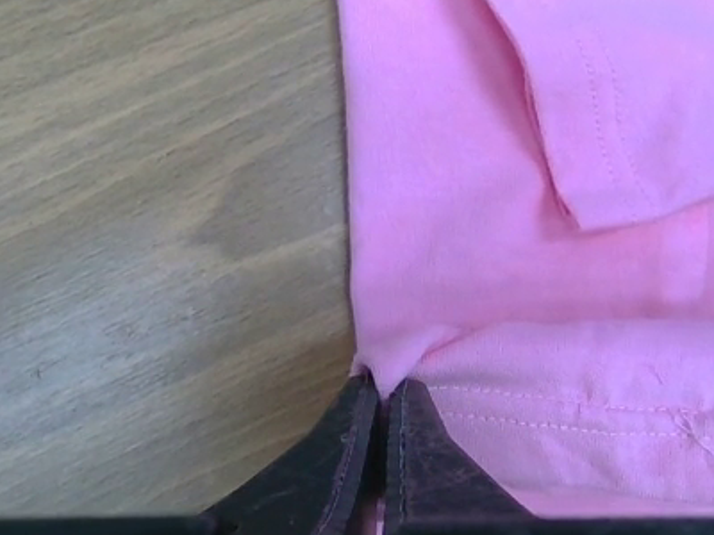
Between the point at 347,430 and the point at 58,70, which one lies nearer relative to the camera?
the point at 347,430

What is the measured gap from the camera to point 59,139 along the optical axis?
7.04 inches

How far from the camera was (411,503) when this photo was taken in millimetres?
80

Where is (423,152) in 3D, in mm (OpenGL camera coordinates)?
(18, 30, -184)

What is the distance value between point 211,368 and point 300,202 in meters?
0.049

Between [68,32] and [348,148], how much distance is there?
0.073 meters

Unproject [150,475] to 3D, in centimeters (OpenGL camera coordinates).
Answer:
(-5.3, -5.4, -18.2)

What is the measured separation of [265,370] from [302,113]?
0.223 ft

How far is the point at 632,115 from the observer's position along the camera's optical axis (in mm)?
186

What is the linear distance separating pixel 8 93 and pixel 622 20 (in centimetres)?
15.7

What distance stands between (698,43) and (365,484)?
0.159m

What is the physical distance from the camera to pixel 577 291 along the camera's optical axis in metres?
0.193

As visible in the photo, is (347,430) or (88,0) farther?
(88,0)

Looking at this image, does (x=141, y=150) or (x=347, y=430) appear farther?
(x=141, y=150)

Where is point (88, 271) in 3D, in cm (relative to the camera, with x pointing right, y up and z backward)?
(-6.7, -0.1, -18.0)

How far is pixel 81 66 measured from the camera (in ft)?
0.589

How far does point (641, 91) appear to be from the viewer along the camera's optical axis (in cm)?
18.6

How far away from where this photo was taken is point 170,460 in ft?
0.599

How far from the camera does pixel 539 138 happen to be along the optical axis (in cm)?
18.5

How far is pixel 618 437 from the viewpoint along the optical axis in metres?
0.152

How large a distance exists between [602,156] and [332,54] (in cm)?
7.7
